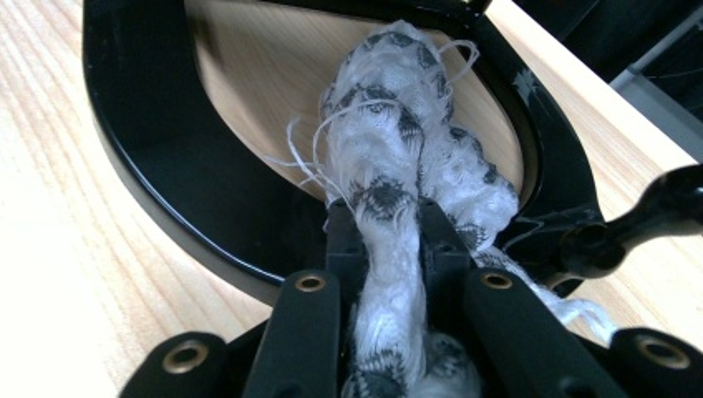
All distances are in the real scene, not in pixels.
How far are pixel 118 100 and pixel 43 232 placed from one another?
1.98 inches

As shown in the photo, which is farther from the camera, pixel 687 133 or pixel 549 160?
pixel 687 133

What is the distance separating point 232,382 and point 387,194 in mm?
49

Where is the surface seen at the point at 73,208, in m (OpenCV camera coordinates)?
(-0.087, 0.003, 0.112)

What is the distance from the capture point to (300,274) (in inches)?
2.93

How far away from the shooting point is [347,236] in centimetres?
8.4

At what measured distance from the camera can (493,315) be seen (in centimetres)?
6.2

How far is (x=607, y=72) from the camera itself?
1.37 metres

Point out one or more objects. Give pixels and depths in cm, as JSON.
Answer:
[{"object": "black knob", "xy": [655, 216], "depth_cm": 7.8}]

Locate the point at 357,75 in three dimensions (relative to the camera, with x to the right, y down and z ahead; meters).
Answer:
(0.002, -0.040, 0.116)

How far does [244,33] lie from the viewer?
0.19 m

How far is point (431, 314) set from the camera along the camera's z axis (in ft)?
0.26

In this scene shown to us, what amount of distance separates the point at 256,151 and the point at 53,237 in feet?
0.24

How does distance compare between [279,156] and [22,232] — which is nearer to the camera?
[22,232]

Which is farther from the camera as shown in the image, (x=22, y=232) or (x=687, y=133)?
(x=687, y=133)

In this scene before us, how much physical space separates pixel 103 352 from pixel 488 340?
0.10m

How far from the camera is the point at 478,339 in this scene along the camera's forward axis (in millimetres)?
68

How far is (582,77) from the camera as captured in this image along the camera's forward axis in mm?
322
